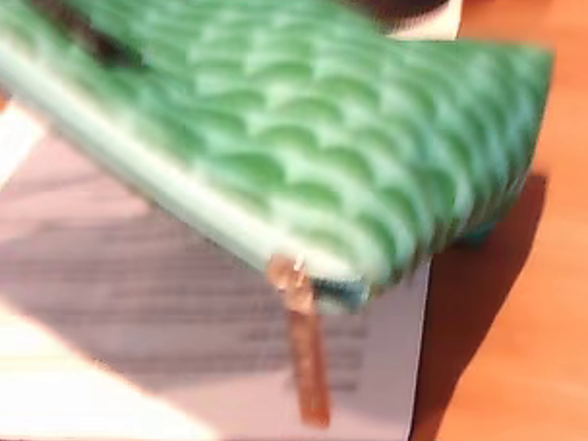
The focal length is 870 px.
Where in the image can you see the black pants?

No black pants in view, so I can't say.

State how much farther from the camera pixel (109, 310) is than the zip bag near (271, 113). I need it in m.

0.102m farther.

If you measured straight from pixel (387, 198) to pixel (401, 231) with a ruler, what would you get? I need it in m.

roughly 0.008m

